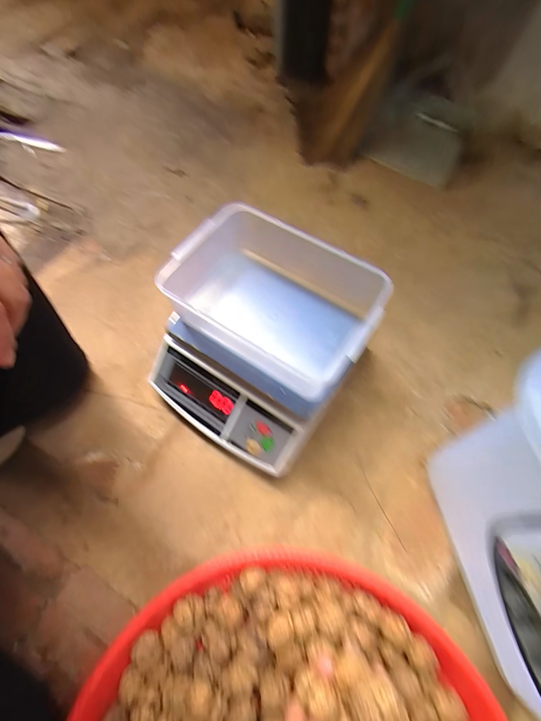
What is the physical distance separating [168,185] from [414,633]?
95.4 centimetres

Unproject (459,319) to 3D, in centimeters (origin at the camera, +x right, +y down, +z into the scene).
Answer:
(37.4, -8.1, 60.5)

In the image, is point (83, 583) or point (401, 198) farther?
point (401, 198)

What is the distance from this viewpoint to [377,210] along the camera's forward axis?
2.285 ft

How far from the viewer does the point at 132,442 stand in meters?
0.51

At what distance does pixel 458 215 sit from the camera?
2.304ft

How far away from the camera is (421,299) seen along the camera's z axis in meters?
0.62

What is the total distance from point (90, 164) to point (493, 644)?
3.906 ft

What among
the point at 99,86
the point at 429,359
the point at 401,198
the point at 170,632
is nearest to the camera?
the point at 170,632

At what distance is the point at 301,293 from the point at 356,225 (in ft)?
1.01

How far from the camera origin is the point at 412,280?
25.02 inches

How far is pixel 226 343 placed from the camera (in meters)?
0.45

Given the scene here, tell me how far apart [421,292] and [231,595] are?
61.7 cm

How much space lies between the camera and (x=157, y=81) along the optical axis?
34.60 inches

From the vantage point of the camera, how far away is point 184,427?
0.53m

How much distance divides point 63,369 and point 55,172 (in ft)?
1.95

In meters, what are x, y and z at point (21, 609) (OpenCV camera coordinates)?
(-0.357, 0.357, 0.437)

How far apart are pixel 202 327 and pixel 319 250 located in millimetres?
202

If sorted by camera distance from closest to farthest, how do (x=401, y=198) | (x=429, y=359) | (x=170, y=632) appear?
(x=170, y=632)
(x=429, y=359)
(x=401, y=198)

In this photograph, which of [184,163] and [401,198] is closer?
[401,198]

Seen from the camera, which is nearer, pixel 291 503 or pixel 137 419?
pixel 291 503

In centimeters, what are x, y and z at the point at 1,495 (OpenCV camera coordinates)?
(-43.8, 22.1, 49.8)

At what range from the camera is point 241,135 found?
2.721 feet
